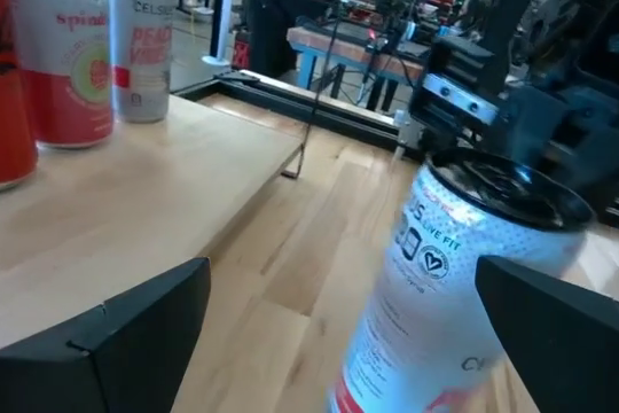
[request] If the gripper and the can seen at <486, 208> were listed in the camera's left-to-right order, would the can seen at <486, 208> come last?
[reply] yes
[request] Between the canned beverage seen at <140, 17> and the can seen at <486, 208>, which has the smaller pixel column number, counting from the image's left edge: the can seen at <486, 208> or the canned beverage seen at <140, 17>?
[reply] the canned beverage
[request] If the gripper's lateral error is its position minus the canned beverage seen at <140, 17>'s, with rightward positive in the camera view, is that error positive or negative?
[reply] positive
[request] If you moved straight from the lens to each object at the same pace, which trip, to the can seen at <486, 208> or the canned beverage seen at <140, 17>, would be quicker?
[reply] the can
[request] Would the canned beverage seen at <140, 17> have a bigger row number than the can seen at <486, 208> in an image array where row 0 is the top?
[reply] no
